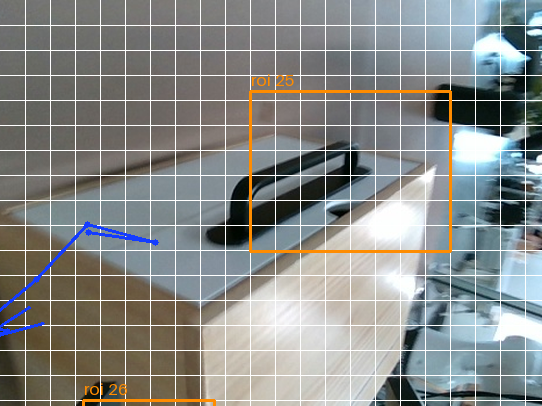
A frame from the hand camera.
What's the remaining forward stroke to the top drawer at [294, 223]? 155 millimeters
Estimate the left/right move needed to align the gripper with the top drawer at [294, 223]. 18 millimeters to the right
